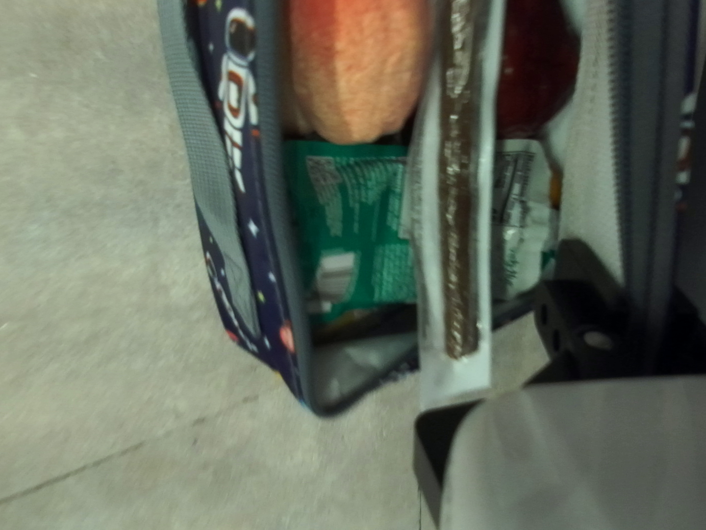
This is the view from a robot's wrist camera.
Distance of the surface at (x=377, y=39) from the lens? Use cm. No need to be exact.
Its depth is about 15 cm.
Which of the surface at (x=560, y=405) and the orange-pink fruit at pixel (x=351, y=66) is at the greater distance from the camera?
The more distant is the orange-pink fruit at pixel (x=351, y=66).
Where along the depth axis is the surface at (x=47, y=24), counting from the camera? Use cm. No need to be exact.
Estimated at 17 cm.
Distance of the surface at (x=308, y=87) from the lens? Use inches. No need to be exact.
About 6 in from the camera.
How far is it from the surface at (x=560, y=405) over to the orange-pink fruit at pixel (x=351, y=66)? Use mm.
approx 110 mm
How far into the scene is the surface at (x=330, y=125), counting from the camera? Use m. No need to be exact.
Somewhere near 0.16 m.
